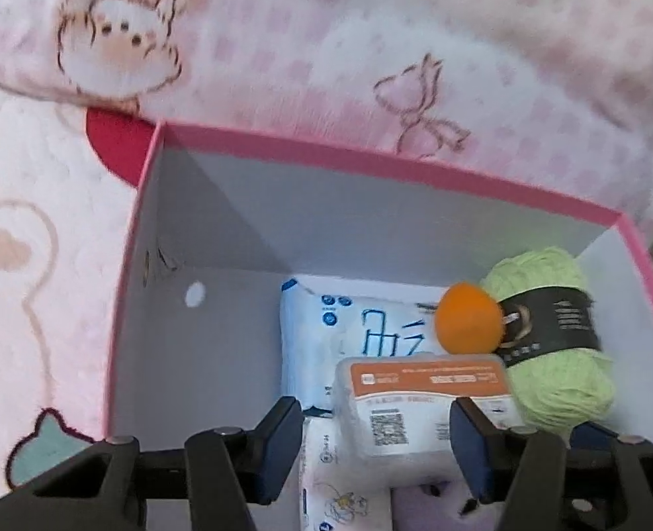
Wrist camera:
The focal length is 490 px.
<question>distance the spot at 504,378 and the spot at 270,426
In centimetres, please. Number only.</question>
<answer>15.6</answer>
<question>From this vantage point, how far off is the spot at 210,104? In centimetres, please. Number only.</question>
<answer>32.4</answer>
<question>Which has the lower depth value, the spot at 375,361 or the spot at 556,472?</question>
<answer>spot at 556,472</answer>
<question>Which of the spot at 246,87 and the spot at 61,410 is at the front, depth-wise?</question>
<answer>spot at 61,410</answer>
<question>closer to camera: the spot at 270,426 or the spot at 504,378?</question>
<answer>spot at 270,426</answer>
